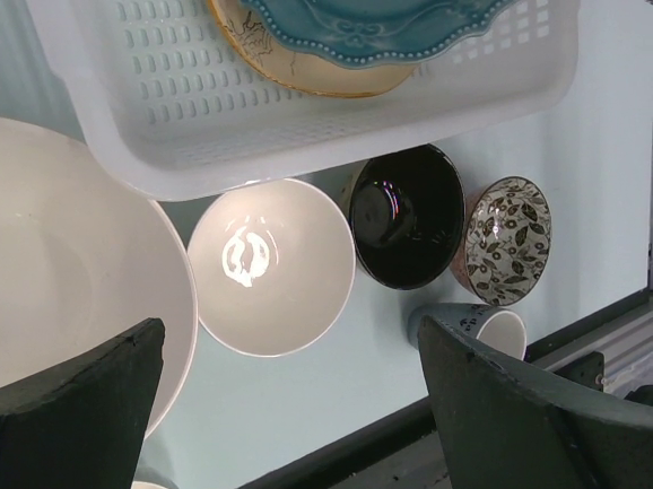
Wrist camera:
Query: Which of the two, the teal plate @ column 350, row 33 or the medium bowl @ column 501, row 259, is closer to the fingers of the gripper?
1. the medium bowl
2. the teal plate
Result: 2
